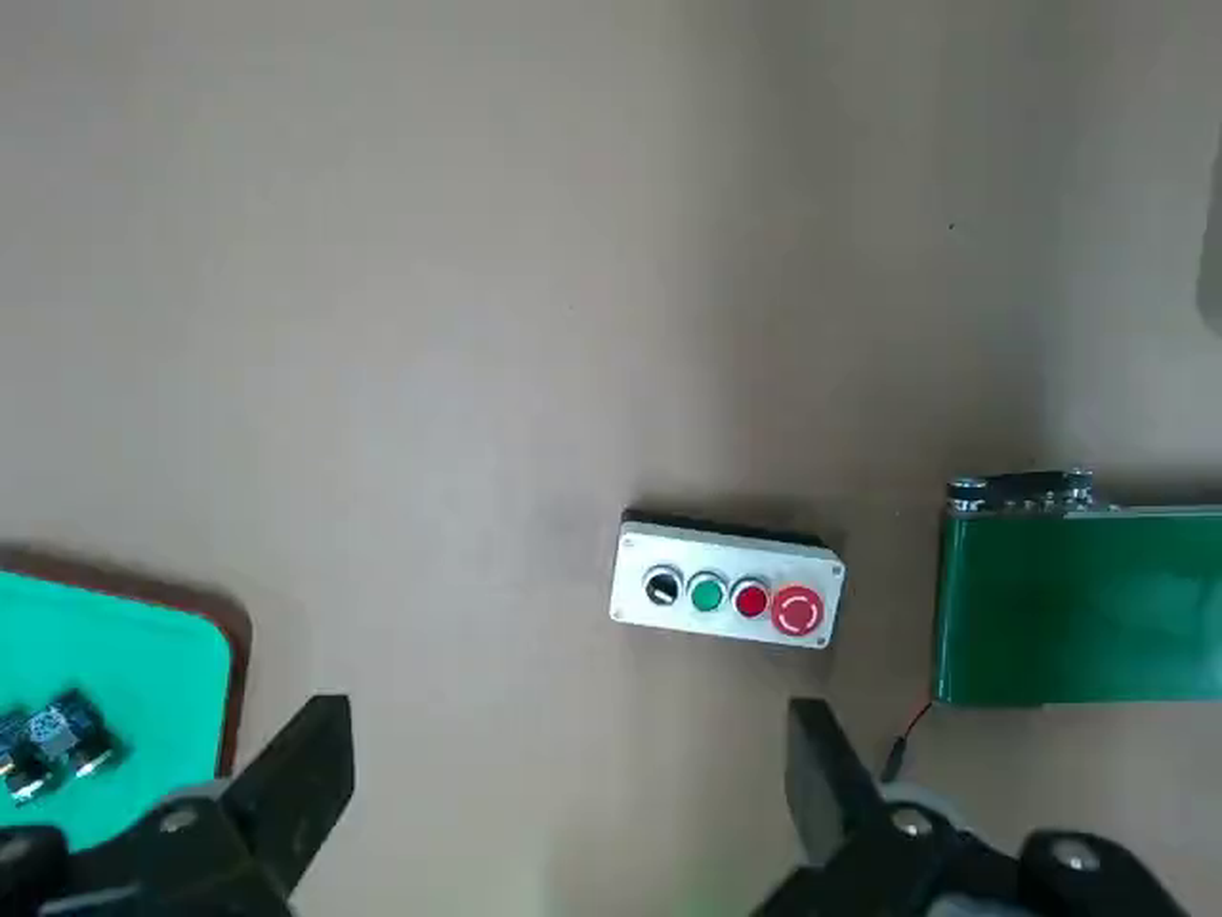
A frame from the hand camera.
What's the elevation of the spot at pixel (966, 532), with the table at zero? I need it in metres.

0.061 meters.

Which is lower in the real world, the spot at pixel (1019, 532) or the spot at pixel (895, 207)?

The spot at pixel (895, 207).

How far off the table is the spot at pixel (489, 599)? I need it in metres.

0.000 meters.

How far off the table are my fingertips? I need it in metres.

0.453 meters.

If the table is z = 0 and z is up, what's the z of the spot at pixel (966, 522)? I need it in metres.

0.061 meters.

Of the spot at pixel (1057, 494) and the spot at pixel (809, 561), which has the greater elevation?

The spot at pixel (809, 561).

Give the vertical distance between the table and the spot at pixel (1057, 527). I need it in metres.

0.061 meters.

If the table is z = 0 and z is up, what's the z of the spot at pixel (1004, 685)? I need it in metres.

0.062 meters.

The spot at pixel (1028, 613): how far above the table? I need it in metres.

0.062 meters.

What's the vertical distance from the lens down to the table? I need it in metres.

0.595 meters.

